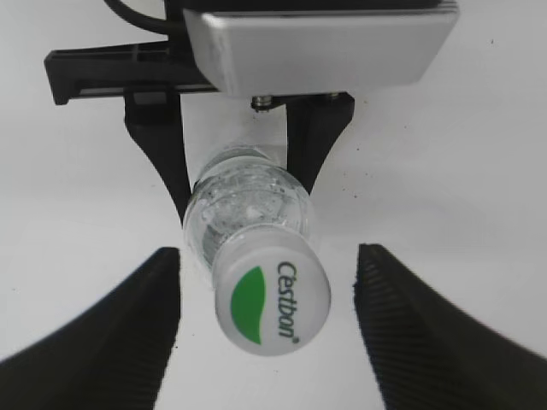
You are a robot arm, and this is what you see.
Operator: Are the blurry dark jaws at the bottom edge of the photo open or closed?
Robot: Open
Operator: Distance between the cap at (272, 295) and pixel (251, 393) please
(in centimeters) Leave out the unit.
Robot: 23.0
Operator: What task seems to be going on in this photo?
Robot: Passing a bottle between two grippers
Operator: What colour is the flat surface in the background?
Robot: The background surface is white.
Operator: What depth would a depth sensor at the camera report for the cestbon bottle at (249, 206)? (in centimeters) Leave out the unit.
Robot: 15.6
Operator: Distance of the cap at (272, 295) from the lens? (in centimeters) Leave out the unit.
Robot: 10.9
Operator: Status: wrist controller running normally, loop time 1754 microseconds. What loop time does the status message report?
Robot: The reported loop time is 1754 microseconds.
